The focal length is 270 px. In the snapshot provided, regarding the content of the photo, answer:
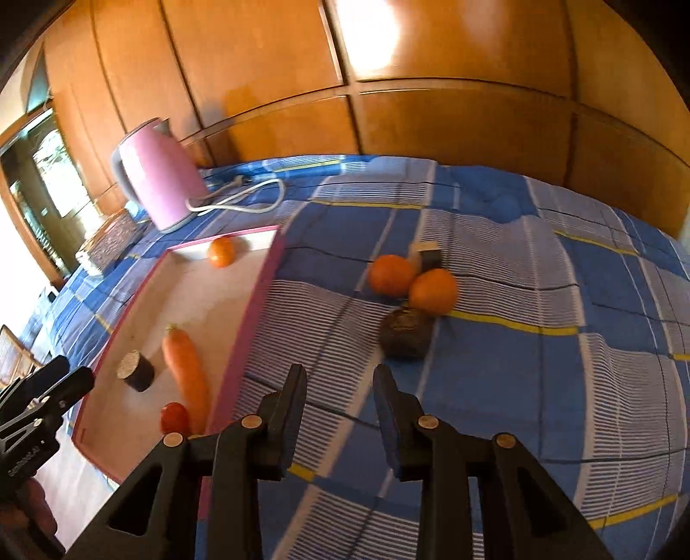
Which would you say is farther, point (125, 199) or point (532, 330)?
point (125, 199)

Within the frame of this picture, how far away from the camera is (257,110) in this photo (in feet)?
1.41

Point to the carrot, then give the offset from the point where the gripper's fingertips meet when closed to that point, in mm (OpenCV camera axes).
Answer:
[186, 370], offset (-126, 21, 57)

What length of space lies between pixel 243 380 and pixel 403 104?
460 millimetres

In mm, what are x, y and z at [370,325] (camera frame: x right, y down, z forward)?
(26, 21, 219)

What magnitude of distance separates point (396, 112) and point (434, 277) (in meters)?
0.34

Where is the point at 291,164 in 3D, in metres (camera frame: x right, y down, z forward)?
(-0.099, -0.282, 0.494)

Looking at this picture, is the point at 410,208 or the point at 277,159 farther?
the point at 277,159

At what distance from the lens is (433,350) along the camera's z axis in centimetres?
19.0

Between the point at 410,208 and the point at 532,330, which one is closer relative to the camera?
the point at 532,330

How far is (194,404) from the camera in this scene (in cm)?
17.0

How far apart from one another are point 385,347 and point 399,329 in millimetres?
16

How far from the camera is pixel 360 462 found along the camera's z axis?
141 mm

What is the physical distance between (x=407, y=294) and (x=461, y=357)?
0.226ft

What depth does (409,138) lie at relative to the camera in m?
0.39

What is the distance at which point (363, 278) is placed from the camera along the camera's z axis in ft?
0.85

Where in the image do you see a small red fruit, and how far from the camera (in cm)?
[174,417], 15.7 cm

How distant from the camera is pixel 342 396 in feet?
0.58

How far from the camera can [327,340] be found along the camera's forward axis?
0.694ft
